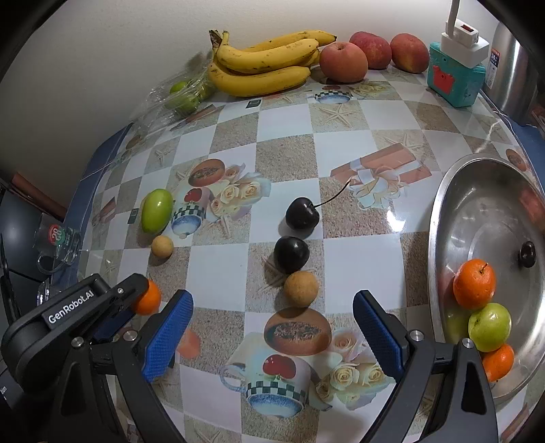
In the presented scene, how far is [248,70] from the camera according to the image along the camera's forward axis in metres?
0.24

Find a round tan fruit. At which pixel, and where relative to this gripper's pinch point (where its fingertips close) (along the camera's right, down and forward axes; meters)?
[300, 288], offset (0.019, 0.001, 0.010)

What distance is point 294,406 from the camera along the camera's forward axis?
123 mm

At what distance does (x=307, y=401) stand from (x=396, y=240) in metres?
0.15

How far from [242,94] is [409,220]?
11.33 inches

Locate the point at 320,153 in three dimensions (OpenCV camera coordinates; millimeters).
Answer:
(50, -83, 199)

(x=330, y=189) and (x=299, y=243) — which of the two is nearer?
(x=299, y=243)

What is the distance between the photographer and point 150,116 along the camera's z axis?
316 millimetres

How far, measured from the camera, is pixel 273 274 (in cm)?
17.1

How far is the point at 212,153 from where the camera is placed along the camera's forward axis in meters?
0.25

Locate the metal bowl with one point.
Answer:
(483, 201)

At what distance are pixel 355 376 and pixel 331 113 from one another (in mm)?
268

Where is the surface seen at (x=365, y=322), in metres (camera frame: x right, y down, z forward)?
(0.048, 0.045, 0.091)

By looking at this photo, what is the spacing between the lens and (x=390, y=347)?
2.52 inches

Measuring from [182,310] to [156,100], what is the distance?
1.575ft

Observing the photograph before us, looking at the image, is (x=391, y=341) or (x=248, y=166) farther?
(x=248, y=166)

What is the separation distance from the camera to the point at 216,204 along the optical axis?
214 millimetres

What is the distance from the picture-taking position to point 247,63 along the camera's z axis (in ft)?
0.75
